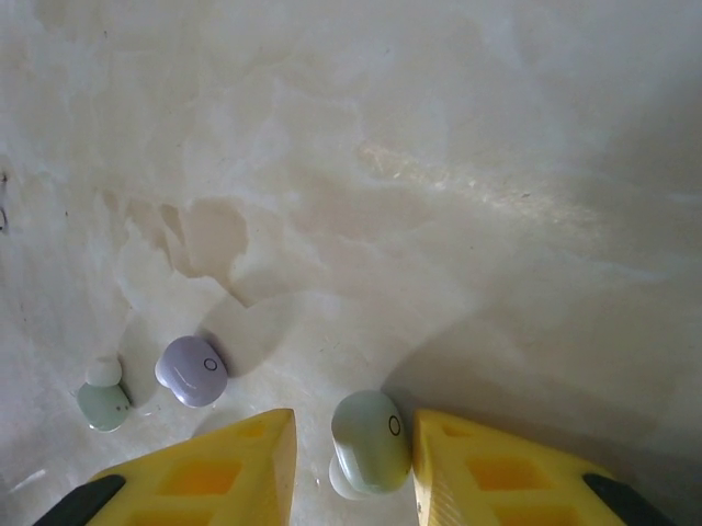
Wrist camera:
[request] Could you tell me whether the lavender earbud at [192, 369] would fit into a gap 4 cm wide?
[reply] yep
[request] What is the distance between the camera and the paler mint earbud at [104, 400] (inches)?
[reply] roughly 6.3 in
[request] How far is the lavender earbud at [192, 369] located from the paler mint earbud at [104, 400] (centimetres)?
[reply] roughly 6.4 cm
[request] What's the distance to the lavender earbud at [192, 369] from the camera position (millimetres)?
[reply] roughly 122 mm
